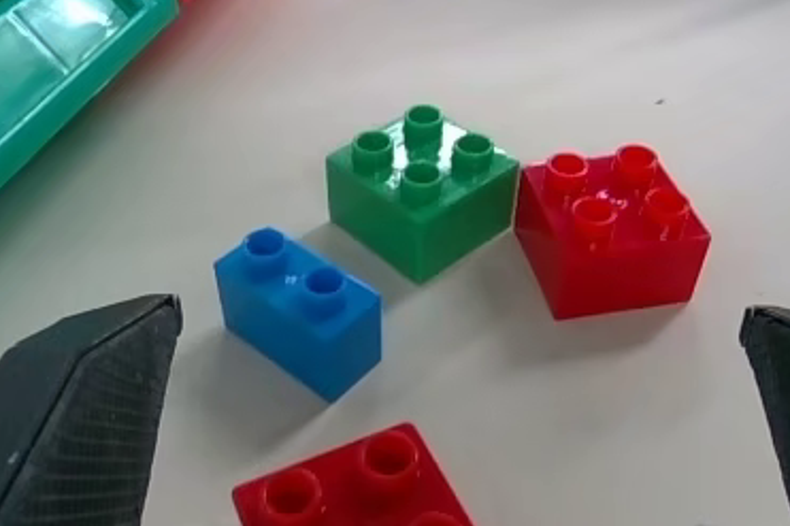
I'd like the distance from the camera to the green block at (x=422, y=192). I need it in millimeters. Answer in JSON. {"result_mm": 186}
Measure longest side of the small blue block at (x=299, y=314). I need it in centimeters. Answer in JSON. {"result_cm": 3.8}
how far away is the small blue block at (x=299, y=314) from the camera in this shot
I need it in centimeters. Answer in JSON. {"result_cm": 16.4}
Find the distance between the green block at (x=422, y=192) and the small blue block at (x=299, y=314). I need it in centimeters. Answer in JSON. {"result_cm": 4.2}
